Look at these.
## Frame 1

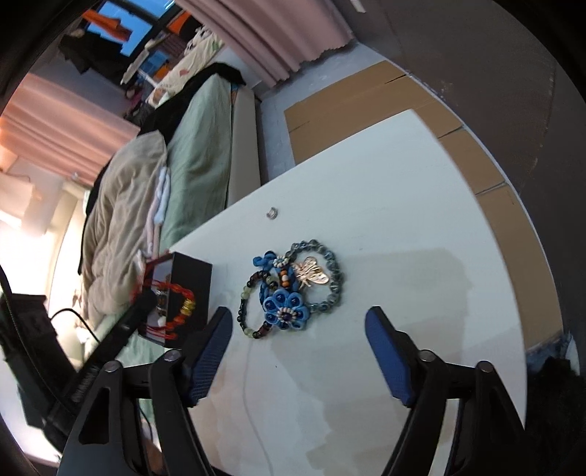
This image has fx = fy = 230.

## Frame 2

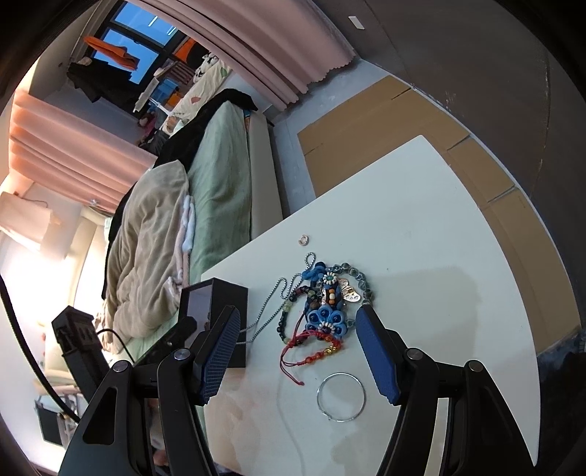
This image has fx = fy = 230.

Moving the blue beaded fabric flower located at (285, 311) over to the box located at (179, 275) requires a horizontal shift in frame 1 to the left.
